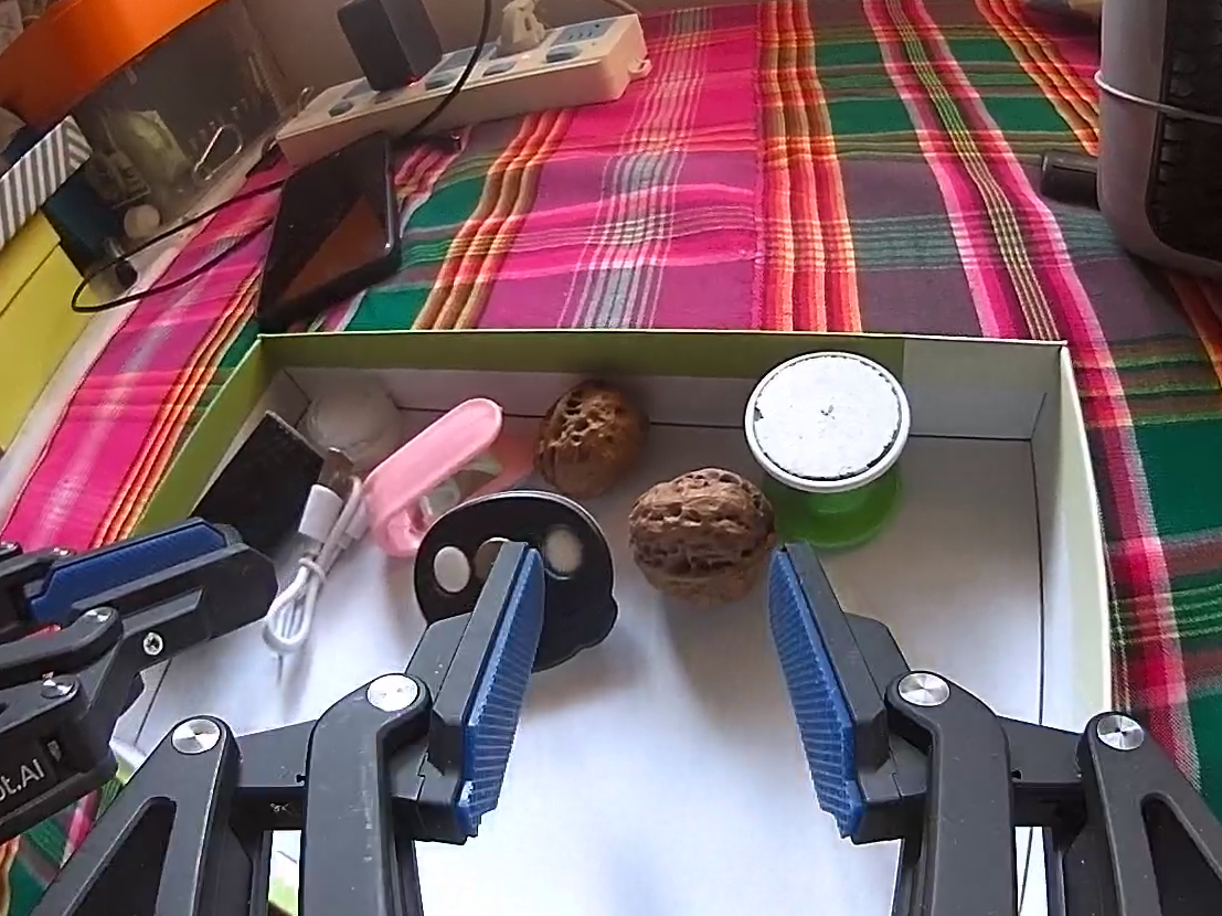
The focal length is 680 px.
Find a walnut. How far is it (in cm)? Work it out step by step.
Pixel: (700, 529)
Edges: (632, 552), (774, 524)
Apparent size = √((774 - 632)² + (552 - 524)²) = 145 px
True size ≈ 3.0 cm
Distance = focal length × true size / apparent size = 680 × 3.0 / 145 = 14.1 cm
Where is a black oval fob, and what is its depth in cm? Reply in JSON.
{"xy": [577, 598], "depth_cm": 14.0}
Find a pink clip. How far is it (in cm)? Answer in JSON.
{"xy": [400, 509], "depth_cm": 15.9}
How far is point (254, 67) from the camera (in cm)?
48.0
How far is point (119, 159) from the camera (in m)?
0.401
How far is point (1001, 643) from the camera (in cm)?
12.3
